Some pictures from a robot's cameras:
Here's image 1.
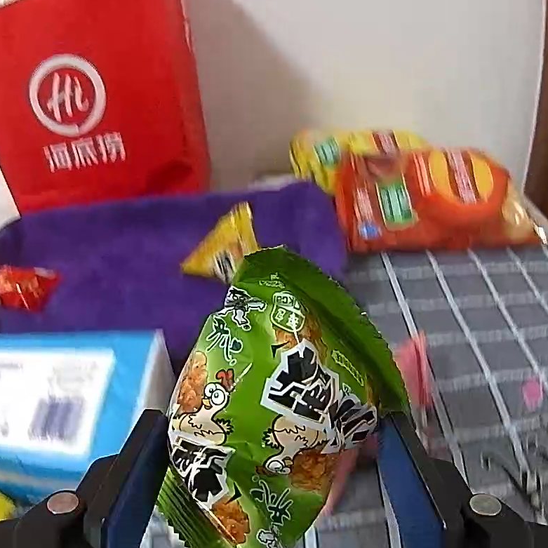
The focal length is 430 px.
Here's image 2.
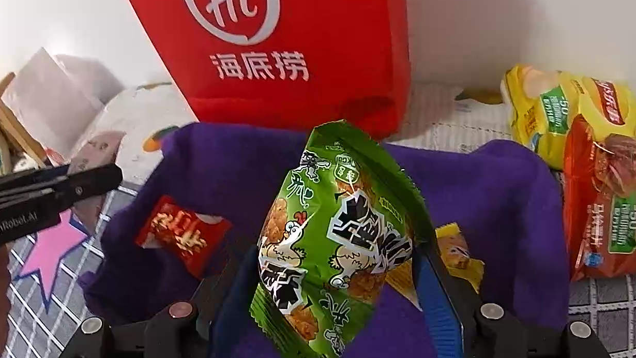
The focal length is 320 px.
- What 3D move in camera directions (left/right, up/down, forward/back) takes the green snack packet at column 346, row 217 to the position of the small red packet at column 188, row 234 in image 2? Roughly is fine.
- left by 12 centimetres / down by 4 centimetres / forward by 14 centimetres
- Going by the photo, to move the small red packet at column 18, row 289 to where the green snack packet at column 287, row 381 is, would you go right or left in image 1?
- right
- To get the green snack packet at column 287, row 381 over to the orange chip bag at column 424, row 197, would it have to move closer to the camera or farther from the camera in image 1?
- farther
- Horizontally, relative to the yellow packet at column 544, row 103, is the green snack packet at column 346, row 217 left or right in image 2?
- left
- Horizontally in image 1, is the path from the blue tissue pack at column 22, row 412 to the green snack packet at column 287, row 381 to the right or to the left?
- right
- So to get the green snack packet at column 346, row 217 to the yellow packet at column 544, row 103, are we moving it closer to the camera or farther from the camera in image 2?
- farther
